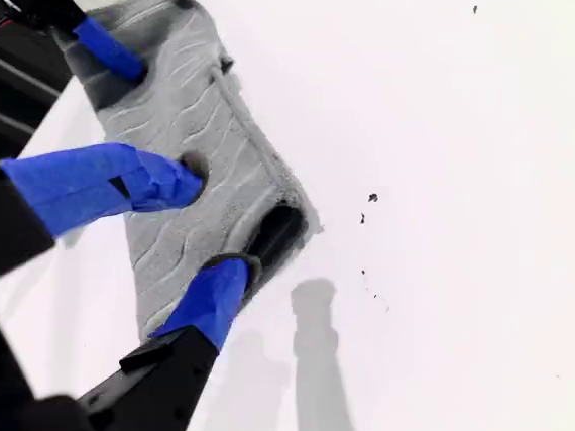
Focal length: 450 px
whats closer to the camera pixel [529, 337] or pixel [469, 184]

pixel [529, 337]

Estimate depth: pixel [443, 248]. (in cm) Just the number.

14.9

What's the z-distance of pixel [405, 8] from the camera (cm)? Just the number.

21.0

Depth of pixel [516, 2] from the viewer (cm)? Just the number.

16.9

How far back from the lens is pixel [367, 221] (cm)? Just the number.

17.4

